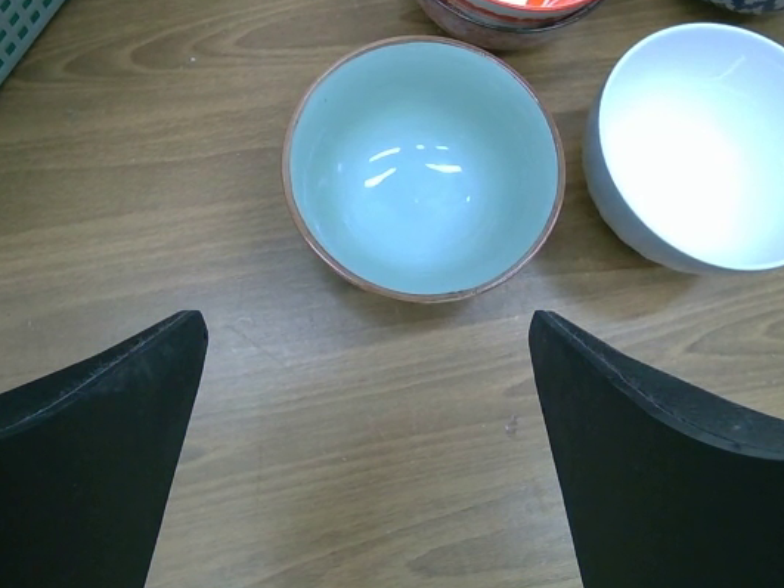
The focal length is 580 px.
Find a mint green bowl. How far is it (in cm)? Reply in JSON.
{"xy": [424, 157], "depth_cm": 28.3}
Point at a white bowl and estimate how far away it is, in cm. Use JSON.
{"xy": [719, 147], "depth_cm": 29.0}
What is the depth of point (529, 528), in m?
0.272
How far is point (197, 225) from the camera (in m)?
0.295
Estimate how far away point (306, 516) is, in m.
0.267
